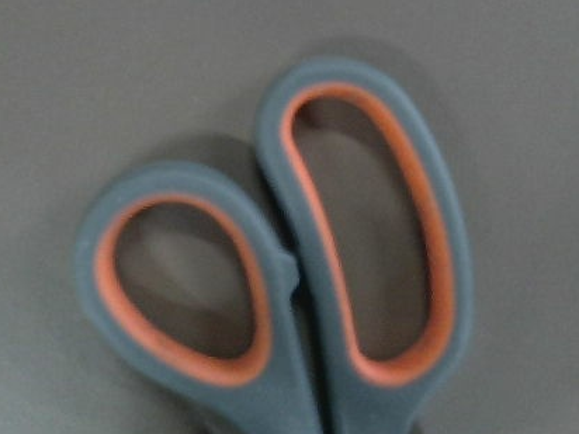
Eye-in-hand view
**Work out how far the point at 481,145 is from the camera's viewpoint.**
5.6in

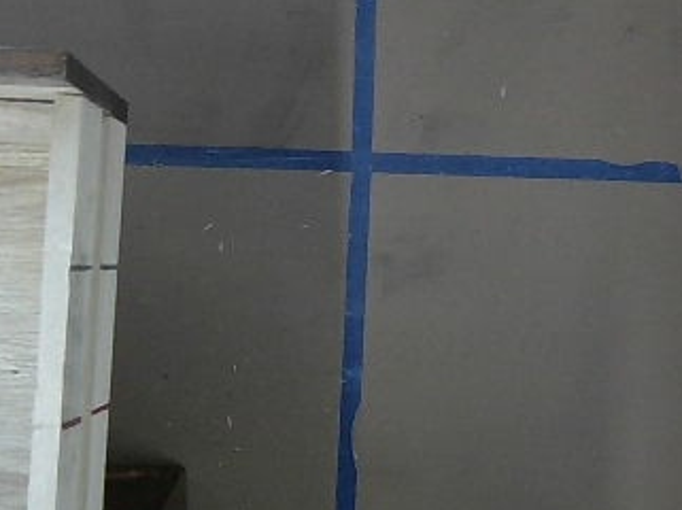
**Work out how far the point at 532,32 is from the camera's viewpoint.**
18.3in

